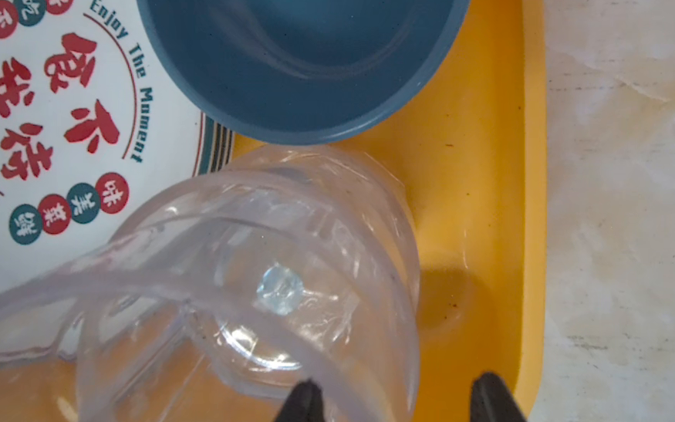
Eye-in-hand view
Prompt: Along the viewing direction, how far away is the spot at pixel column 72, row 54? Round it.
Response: 26 cm

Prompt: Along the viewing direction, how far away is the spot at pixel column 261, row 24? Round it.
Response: 20 cm

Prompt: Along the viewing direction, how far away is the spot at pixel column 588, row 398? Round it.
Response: 26 cm

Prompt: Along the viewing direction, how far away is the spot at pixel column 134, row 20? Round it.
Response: 25 cm

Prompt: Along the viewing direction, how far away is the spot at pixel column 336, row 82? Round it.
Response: 19 cm

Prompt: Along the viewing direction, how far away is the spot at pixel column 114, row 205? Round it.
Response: 27 cm

